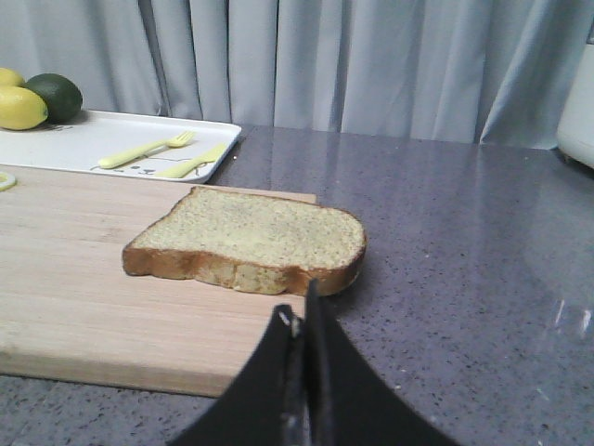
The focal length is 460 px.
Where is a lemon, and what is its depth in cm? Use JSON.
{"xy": [23, 111], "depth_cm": 58.9}
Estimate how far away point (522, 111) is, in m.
0.717
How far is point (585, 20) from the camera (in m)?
0.625
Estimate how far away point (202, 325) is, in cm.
23.9
